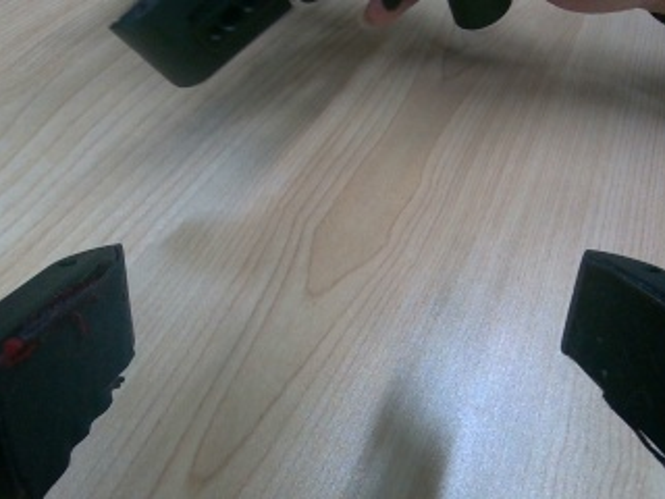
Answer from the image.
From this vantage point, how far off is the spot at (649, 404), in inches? The depth is 2.9 inches.
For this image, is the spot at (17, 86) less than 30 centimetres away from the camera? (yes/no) yes
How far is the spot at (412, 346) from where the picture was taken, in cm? 13.5 centimetres from the camera.
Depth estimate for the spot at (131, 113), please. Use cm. Roughly 16.5 centimetres from the viewpoint.
